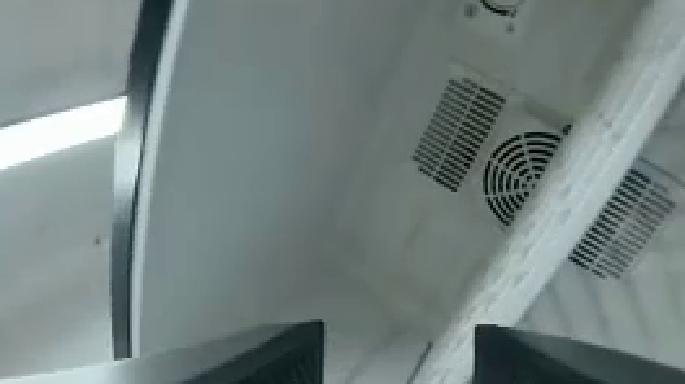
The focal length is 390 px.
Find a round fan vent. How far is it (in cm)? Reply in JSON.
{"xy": [522, 156], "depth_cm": 28.0}
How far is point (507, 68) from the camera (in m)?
0.282
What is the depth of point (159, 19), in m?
0.134
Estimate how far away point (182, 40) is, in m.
0.135
